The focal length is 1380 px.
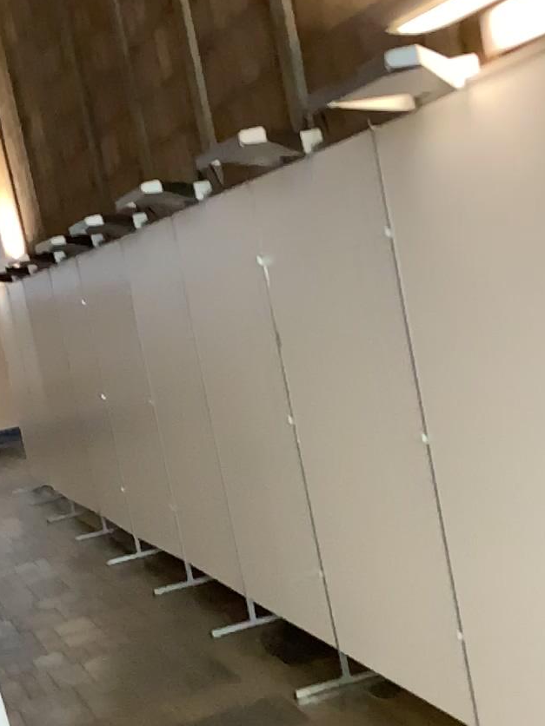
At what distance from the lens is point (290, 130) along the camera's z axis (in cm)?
425

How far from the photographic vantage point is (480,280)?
3.41m

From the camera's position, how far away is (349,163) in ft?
13.3

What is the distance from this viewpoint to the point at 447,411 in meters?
3.74

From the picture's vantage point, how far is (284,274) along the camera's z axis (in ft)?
15.7

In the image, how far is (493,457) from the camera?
354cm
